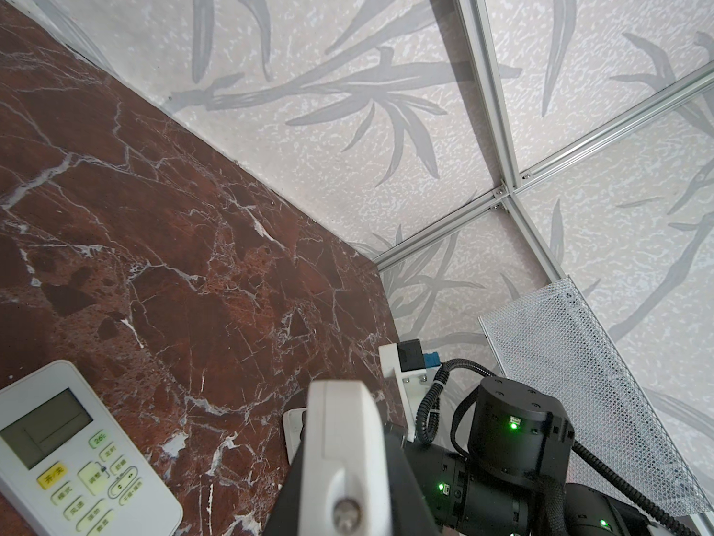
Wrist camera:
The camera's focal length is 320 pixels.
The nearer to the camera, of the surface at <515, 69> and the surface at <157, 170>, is the surface at <157, 170>.
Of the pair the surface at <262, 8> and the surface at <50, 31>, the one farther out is the surface at <262, 8>.
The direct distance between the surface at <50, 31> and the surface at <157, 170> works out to fifteen centimetres.
